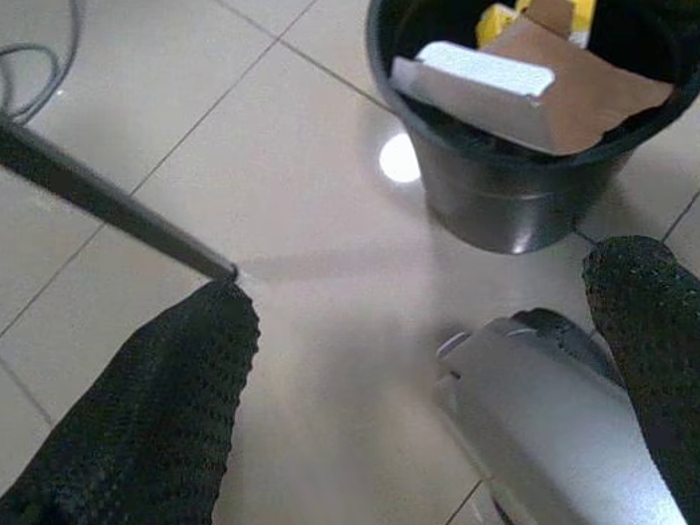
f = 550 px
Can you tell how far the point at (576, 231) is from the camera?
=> 23.9 inches
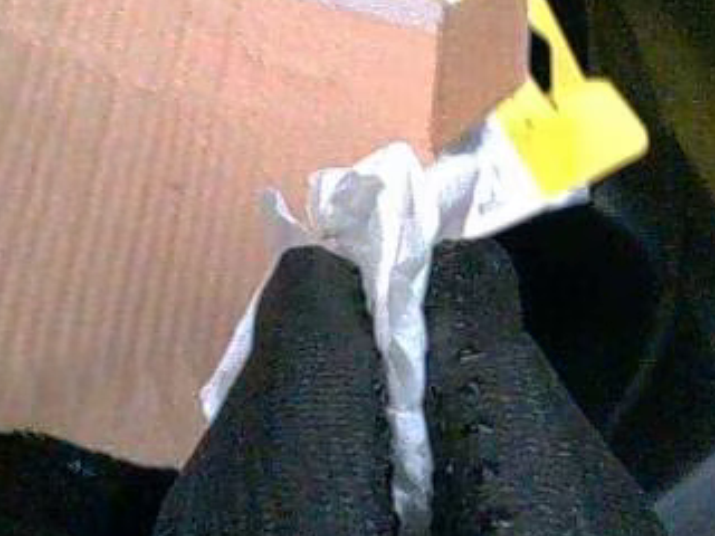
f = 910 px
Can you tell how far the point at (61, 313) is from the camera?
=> 7.1 inches
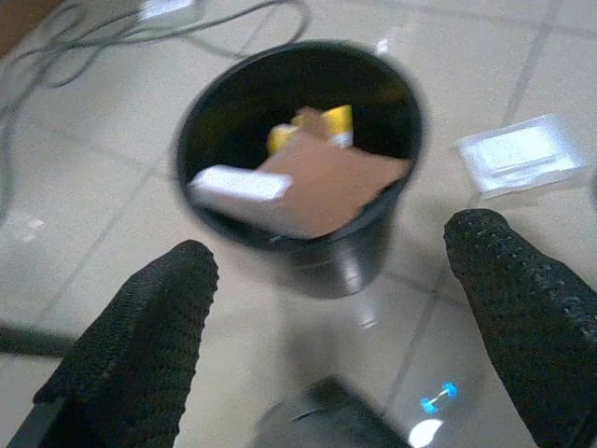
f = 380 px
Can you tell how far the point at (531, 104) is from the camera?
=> 25.5 inches
